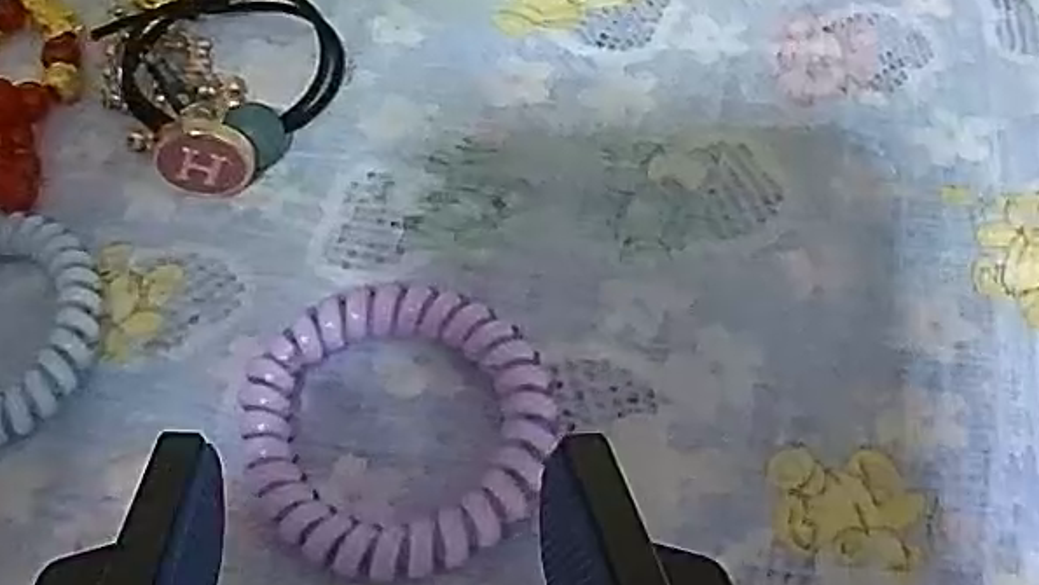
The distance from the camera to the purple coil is 6.5 inches.
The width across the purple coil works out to 2.0 inches.
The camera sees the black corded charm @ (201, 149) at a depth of 8.2 inches.
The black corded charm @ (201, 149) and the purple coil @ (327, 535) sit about 3.2 inches from each other.
